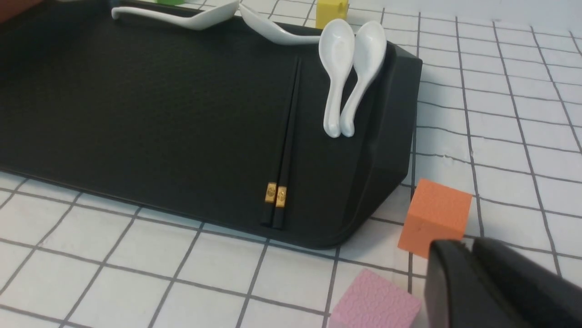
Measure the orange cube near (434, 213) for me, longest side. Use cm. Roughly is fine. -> 5 cm.
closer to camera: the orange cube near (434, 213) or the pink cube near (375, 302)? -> The pink cube.
